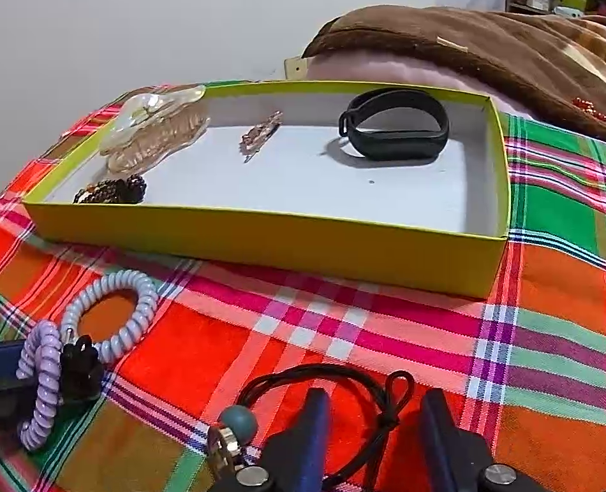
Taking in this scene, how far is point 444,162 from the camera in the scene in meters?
0.221

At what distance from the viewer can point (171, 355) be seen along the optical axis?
0.147 meters

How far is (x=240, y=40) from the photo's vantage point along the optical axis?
1.032m

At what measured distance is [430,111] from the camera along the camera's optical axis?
0.780 ft

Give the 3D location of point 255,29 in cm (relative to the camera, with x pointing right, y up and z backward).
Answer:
(-16.5, 64.7, -104.2)

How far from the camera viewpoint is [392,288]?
157 millimetres

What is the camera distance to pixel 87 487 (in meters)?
0.108

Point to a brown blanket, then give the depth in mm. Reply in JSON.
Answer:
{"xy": [597, 60], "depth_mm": 486}

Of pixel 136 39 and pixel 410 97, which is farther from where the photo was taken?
pixel 136 39

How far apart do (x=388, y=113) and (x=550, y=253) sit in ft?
0.486

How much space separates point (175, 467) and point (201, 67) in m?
1.085

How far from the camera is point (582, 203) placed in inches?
7.23

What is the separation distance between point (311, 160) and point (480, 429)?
17.9 centimetres

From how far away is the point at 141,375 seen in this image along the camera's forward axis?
0.466ft

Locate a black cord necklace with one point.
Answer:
(336, 417)

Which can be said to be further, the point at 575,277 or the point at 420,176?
the point at 420,176

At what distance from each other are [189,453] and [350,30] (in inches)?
20.55

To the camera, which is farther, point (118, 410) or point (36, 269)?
point (36, 269)

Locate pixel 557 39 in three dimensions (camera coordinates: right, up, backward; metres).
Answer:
(0.395, 0.368, -0.488)
